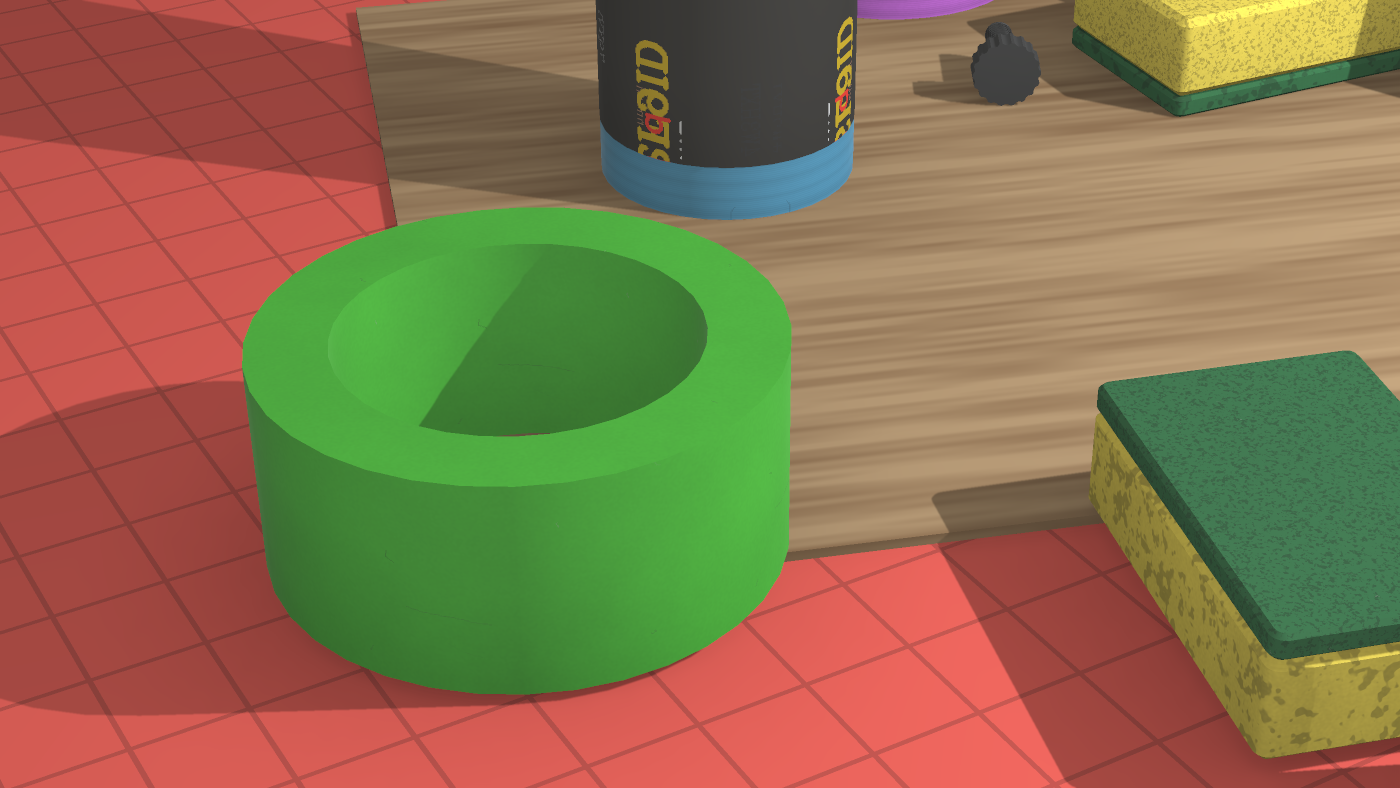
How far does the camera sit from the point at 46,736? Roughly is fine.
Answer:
approximately 47 centimeters
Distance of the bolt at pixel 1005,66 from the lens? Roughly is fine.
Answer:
approximately 69 centimeters
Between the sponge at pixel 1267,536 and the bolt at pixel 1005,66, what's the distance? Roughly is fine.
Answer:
approximately 25 centimeters
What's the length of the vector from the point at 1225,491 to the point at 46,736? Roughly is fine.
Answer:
approximately 23 centimeters
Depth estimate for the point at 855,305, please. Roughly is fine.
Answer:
approximately 60 centimeters
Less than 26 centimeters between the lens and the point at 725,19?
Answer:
no
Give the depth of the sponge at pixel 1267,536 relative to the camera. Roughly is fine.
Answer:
approximately 46 centimeters
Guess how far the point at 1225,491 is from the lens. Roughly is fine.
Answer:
approximately 47 centimeters
